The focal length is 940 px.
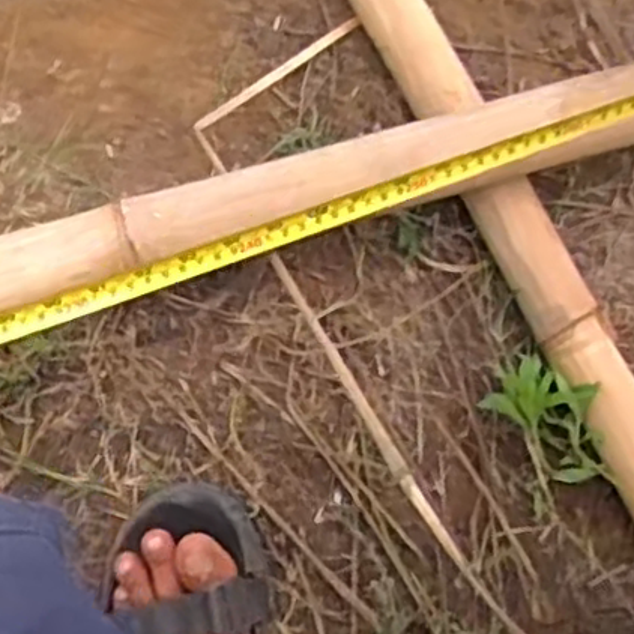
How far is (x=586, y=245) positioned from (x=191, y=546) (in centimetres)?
35.4

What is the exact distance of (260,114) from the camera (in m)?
0.711

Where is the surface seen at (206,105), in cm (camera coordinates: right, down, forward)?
(-8.6, -16.3, 71.8)

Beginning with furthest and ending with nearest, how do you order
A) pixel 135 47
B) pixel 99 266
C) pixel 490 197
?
1. pixel 135 47
2. pixel 490 197
3. pixel 99 266

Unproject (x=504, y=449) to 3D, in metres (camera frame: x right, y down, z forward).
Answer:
(0.126, 0.090, 0.656)

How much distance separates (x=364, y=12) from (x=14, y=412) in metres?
0.393

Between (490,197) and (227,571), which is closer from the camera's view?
(227,571)

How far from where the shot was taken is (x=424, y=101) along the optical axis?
0.691 metres

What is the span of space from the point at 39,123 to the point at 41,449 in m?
0.256

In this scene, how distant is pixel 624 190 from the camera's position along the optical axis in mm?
707

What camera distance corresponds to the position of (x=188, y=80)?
0.719 metres

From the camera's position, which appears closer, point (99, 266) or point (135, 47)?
point (99, 266)

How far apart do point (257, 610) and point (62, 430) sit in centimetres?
18.5

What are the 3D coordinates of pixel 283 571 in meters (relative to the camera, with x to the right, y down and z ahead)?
(-0.023, 0.166, 0.624)

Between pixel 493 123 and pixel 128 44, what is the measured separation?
306 mm

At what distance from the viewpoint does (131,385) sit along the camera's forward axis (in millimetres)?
643

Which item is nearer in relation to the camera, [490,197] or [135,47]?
[490,197]

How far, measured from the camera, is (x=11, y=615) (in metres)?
0.391

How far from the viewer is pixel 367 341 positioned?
25.77 inches

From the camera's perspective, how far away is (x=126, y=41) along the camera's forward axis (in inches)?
28.83

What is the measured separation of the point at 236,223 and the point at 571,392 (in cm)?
23.6

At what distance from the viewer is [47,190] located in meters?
0.697

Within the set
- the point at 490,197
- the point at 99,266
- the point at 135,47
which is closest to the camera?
the point at 99,266
